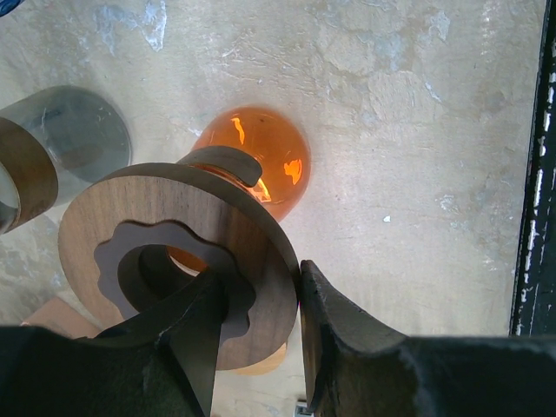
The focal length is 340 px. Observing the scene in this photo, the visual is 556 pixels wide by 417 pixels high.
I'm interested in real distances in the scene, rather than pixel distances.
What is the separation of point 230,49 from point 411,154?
0.149m

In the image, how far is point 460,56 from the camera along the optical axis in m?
0.213

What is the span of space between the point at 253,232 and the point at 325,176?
0.531 feet

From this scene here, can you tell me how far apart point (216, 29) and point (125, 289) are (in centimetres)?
18.5

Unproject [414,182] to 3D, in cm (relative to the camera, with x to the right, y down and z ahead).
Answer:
(10.0, -2.2, 25.5)

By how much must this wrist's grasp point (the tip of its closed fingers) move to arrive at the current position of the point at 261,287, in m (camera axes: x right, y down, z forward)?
(0.001, 0.003, -0.023)

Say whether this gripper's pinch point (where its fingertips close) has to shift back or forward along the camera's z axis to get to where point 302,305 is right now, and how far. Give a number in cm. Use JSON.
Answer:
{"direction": "back", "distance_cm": 1.8}

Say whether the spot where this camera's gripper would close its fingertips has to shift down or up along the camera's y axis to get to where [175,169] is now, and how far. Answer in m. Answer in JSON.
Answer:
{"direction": "up", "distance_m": 0.039}

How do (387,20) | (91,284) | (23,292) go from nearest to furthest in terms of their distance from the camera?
(91,284) → (387,20) → (23,292)

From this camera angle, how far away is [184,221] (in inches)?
4.56

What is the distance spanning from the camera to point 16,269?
15.16 inches

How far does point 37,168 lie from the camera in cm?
20.9

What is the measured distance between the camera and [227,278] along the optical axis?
0.124 meters

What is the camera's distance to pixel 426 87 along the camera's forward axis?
22.5 cm

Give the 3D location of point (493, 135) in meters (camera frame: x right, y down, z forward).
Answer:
(0.145, -0.052, 0.230)

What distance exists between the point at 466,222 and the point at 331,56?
0.531ft

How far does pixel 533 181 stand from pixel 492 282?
9.2 centimetres

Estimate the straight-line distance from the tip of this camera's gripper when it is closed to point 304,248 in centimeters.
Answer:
15.4

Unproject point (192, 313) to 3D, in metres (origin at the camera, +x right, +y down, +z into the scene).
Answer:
(-0.023, 0.026, 0.087)

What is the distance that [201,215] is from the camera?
114mm

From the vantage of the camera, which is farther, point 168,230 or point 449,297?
point 449,297

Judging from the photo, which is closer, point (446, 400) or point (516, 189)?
point (446, 400)

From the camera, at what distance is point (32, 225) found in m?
0.349

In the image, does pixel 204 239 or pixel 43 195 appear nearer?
pixel 204 239

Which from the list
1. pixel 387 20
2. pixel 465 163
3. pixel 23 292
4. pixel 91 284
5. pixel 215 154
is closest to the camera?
pixel 91 284

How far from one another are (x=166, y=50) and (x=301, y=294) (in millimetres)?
209

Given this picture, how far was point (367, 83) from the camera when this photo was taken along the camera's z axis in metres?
0.230
